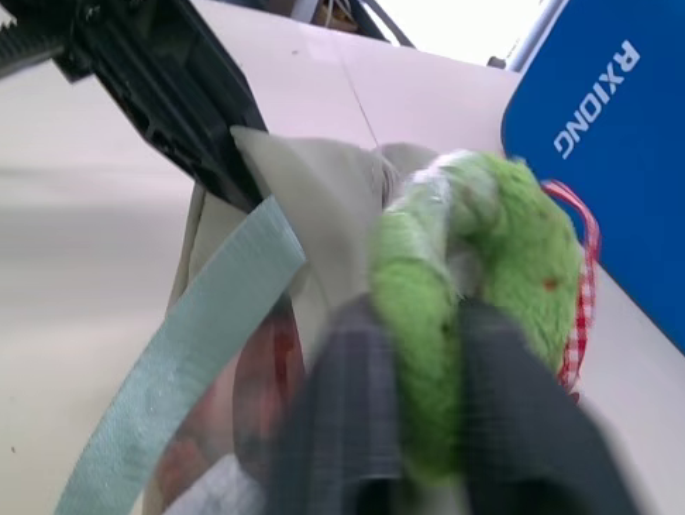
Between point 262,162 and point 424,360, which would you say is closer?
point 424,360

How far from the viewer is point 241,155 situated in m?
0.15

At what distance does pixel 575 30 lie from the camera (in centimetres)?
43.5

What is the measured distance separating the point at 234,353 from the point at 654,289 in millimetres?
392

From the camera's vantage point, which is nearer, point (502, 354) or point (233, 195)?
point (502, 354)

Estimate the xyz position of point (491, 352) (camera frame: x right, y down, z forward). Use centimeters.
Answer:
(1.9, 1.2, 7.1)

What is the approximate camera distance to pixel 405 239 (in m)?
0.09

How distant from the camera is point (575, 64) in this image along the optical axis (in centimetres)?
43.9

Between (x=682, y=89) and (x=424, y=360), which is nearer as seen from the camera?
(x=424, y=360)

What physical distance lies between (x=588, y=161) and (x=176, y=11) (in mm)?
377

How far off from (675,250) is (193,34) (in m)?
0.38

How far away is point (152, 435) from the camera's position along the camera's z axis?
0.14 m

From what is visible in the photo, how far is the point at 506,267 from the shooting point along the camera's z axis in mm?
101

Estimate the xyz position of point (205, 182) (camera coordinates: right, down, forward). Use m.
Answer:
(-0.041, -0.022, 0.167)

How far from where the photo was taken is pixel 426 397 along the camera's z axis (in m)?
0.07

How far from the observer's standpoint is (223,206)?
17.1 centimetres

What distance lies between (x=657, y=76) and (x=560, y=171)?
10.1cm

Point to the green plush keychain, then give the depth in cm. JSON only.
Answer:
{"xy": [479, 247], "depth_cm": 10.3}
